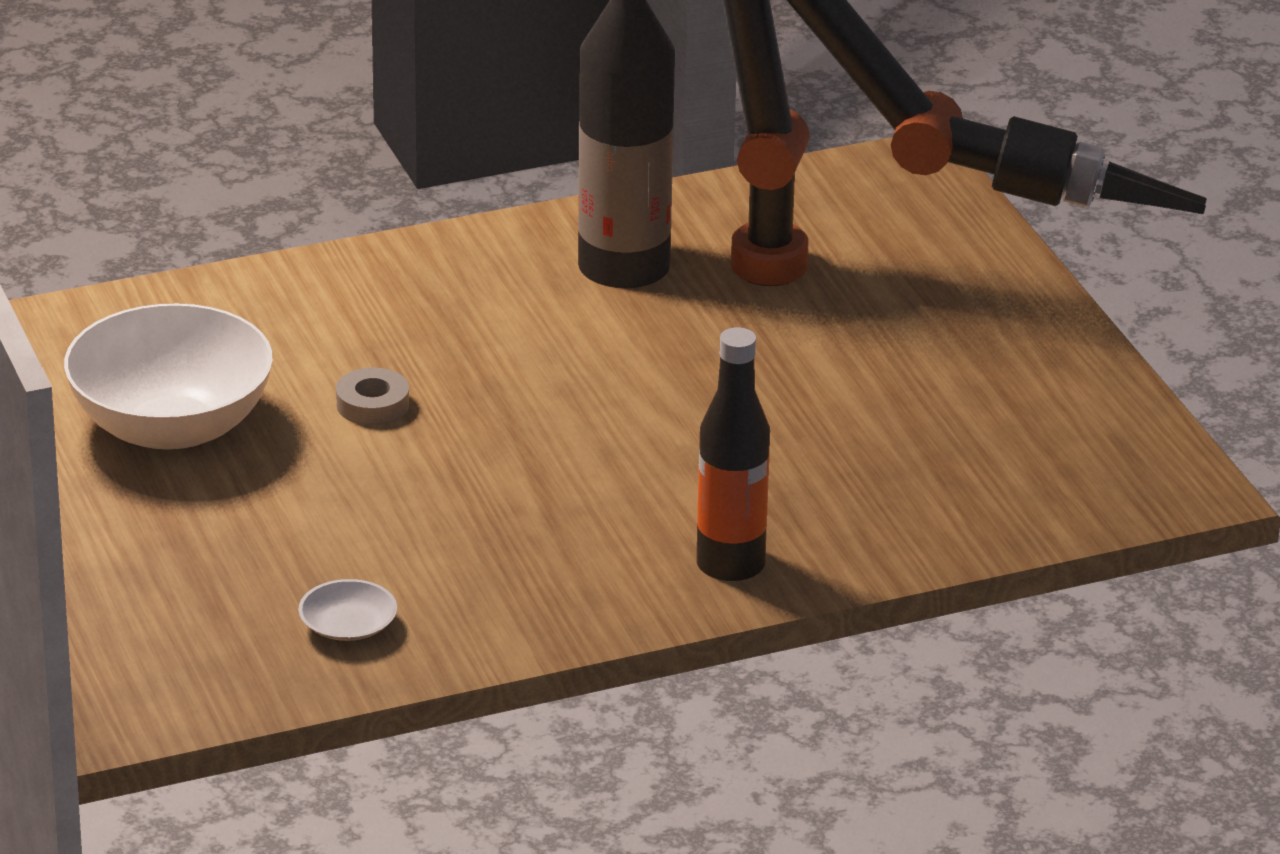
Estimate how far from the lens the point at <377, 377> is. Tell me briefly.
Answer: 4.28 m or so.
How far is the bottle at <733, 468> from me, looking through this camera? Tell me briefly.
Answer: Roughly 3.99 m from the viewpoint.
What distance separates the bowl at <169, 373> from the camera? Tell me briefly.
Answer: I'd say 4.29 m.
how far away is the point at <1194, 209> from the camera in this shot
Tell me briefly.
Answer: That's 4.30 m.
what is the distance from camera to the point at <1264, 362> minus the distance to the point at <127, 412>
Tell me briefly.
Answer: About 1.92 m further away.
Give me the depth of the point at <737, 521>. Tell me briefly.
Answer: The camera is 4.03 m from the point at <737, 521>.
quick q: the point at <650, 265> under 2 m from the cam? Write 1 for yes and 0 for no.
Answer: 0
